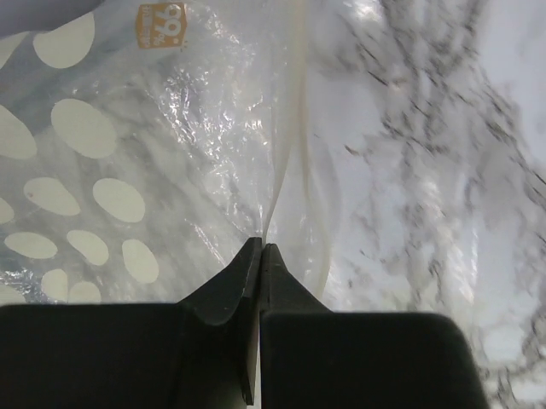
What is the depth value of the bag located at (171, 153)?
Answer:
The z-distance from the camera to the bag located at (171, 153) is 21.3 cm.
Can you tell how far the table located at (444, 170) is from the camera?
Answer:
The distance from the camera to the table located at (444, 170) is 18.0 cm.
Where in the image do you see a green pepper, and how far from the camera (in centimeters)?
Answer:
I'd need a view that shows the green pepper, and this one doesn't.
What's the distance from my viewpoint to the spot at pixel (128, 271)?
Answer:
From the lens, the spot at pixel (128, 271) is about 27.0 cm away.
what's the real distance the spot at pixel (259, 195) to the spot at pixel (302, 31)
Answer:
The 3D distance between the spot at pixel (259, 195) and the spot at pixel (302, 31) comes to 9.5 cm.
